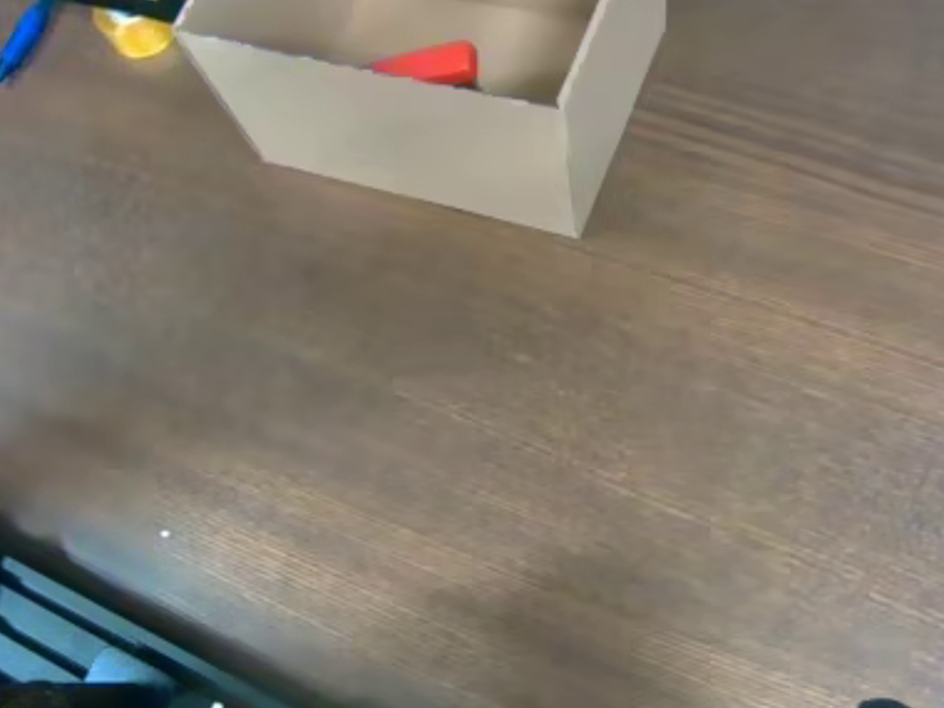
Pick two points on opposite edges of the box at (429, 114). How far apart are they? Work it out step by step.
Actual size: about 20.6 cm
Edges: (232, 114), (629, 114)
Size in the image = 629 - 232 = 397 px
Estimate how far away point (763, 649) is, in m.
0.33
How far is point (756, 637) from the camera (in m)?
0.34
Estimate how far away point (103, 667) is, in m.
0.37
